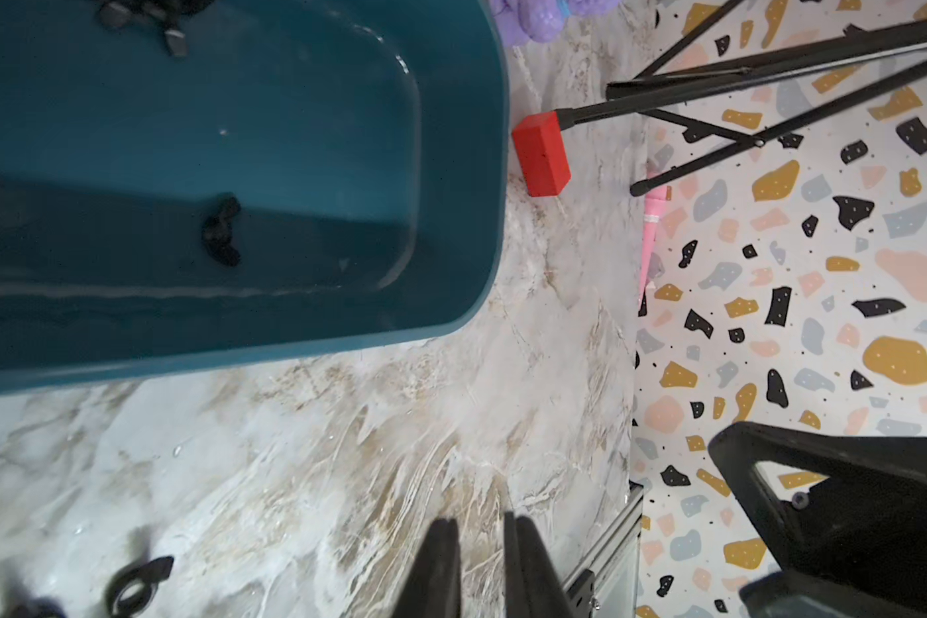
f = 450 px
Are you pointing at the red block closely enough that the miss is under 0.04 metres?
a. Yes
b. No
b

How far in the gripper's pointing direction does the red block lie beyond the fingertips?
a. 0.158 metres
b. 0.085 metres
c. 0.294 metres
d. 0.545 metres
c

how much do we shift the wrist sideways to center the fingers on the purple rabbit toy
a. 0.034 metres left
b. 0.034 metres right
b

